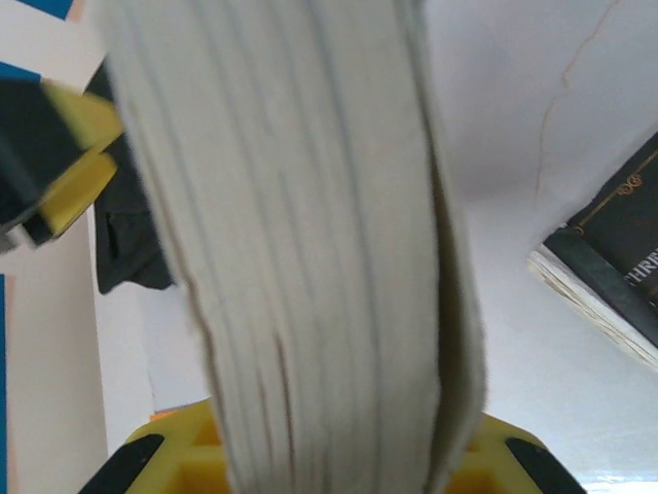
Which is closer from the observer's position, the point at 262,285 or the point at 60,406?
the point at 262,285

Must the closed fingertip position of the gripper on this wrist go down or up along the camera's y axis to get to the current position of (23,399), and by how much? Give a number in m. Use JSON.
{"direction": "down", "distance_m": 0.238}

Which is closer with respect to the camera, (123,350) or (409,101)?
(409,101)

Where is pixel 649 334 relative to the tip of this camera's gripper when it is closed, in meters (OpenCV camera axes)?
(0.167, 0.012, 0.115)

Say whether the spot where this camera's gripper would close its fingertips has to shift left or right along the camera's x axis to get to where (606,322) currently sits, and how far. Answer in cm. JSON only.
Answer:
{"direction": "right", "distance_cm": 15.6}

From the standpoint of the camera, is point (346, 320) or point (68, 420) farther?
point (68, 420)

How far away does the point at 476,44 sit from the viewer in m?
0.304

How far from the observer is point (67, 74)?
692 millimetres

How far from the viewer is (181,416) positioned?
70 mm

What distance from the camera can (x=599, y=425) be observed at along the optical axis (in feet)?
0.782

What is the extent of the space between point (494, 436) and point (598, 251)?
212 millimetres

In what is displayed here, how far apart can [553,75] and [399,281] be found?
0.284 metres

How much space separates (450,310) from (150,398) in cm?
66.8

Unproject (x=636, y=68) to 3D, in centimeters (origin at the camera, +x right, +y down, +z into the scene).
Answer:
(18.3, -10.6, 23.7)

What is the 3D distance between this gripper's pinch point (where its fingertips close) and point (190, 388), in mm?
504

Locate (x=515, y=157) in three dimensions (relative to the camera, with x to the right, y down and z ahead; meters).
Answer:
(0.131, -0.062, 0.279)

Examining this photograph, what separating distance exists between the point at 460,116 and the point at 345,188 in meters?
0.293

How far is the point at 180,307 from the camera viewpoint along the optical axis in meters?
0.569

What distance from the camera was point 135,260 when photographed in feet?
1.528

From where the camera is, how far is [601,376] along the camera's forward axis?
23.9 centimetres

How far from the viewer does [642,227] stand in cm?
21.9

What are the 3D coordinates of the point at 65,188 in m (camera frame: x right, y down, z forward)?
(-0.184, -0.041, 0.281)

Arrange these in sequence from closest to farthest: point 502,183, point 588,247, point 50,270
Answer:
point 588,247 → point 502,183 → point 50,270

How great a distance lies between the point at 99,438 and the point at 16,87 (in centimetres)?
79.1

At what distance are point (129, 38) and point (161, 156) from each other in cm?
1.3

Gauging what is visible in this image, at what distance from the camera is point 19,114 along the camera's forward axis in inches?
7.19

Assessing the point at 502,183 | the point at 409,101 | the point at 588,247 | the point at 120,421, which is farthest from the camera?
the point at 120,421
